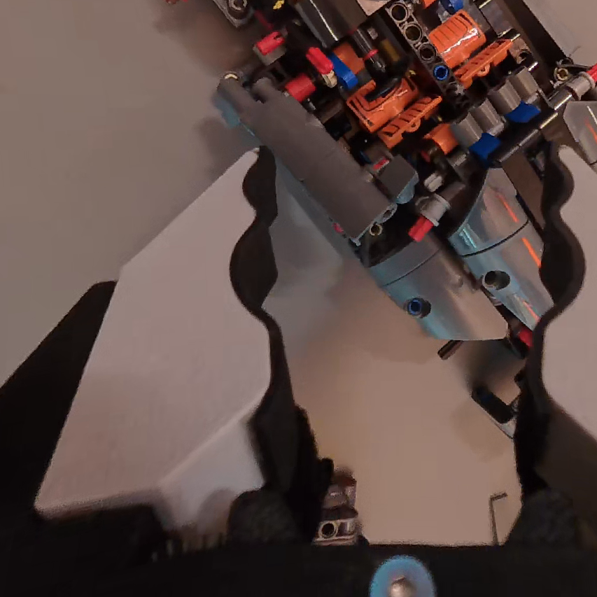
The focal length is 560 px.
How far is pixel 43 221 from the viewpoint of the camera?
21.2 cm

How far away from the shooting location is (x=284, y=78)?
0.185 m

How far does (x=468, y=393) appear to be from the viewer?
0.240 metres

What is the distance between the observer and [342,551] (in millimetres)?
57

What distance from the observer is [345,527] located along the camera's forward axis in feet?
0.758

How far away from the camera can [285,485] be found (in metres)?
0.086

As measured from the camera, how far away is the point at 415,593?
5.6 cm
